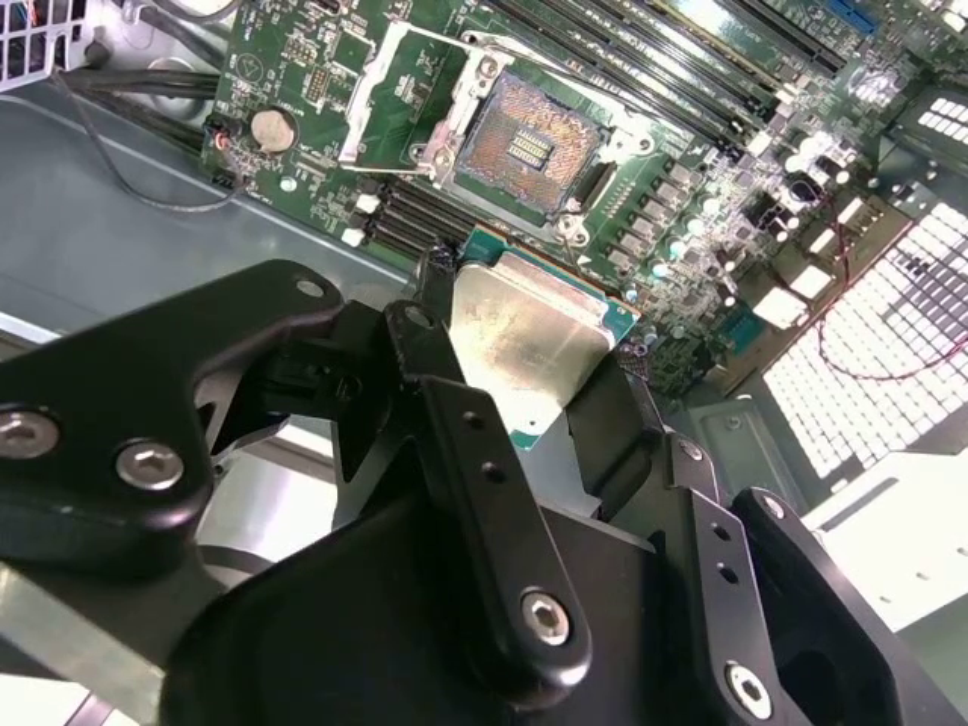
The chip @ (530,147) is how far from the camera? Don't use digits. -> Twenty-nine centimetres.
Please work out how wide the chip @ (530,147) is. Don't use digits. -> Six centimetres.
